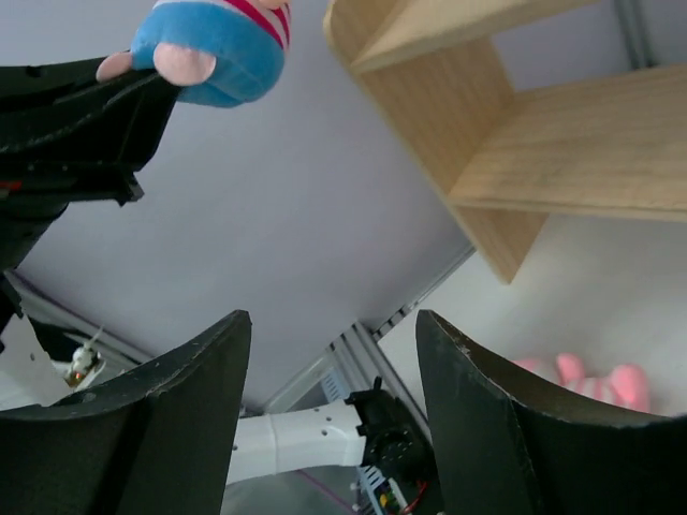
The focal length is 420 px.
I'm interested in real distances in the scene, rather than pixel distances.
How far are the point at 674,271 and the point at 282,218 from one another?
1.803ft

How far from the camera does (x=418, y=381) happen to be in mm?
673

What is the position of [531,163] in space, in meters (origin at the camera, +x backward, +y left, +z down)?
(-0.494, -0.223, -0.115)

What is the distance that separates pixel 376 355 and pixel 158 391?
702 mm

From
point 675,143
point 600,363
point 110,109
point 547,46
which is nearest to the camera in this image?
point 110,109

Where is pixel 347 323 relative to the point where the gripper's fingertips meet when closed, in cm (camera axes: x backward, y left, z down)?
(-69.0, -1.1, 10.4)

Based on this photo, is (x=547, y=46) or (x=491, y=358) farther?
(x=547, y=46)

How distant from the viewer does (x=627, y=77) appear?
0.477 m

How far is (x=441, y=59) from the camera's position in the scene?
0.507 m

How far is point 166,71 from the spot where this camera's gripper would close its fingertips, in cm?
16.1

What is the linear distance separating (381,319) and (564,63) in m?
0.578

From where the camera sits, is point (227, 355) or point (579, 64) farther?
point (579, 64)

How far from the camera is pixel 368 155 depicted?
27.26 inches

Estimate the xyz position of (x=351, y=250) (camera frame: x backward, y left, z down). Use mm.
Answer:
(-764, -15, -19)

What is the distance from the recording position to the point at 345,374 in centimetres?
77.7

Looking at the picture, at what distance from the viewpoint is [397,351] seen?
73.9 cm

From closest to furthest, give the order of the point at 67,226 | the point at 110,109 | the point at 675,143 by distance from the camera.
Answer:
the point at 110,109
the point at 675,143
the point at 67,226

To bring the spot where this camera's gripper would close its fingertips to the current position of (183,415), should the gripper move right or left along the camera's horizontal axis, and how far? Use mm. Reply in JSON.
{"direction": "left", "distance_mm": 28}

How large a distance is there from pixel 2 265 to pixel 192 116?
0.351m

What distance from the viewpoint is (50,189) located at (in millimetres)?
239

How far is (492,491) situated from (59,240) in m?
0.664

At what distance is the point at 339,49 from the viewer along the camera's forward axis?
429 millimetres

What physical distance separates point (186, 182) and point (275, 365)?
39.2cm

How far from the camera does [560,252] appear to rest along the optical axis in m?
0.649

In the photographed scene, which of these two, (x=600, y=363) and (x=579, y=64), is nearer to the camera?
(x=600, y=363)

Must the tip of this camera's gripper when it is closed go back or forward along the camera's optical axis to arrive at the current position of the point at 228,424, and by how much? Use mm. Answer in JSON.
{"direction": "back", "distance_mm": 32}

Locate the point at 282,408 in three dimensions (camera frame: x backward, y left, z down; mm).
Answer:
(-829, 120, 291)
